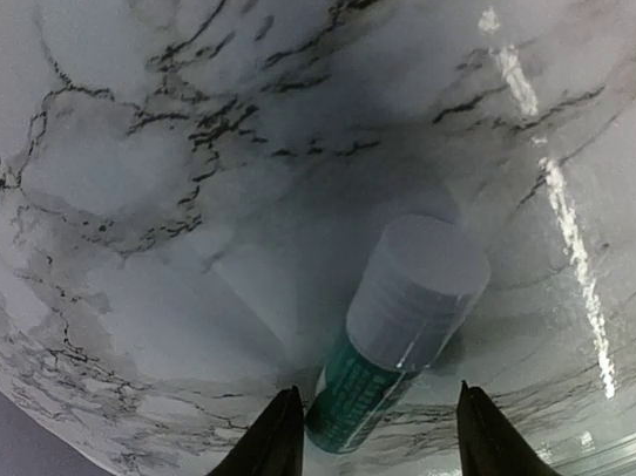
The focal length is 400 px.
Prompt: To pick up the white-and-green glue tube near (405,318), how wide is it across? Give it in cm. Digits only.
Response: 1.8

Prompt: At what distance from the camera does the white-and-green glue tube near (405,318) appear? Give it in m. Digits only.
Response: 0.060

